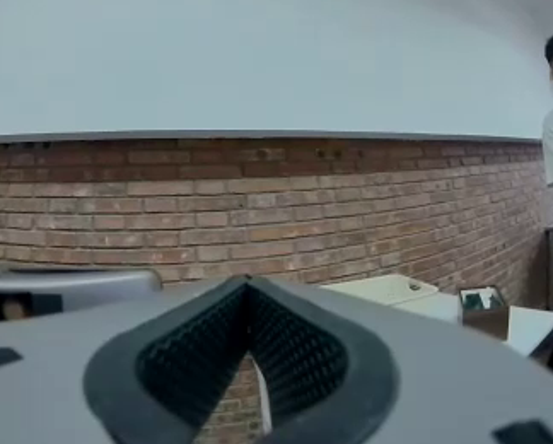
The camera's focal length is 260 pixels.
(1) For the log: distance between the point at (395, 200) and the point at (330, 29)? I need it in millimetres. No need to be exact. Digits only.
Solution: 783
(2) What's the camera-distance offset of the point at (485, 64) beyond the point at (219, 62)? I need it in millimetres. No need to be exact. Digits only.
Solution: 448
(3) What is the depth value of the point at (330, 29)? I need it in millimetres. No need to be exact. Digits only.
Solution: 861
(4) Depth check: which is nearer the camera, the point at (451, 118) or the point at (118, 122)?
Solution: point at (118, 122)
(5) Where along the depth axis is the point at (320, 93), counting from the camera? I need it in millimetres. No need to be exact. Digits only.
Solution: 842
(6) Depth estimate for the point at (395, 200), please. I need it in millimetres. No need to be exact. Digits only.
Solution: 1088
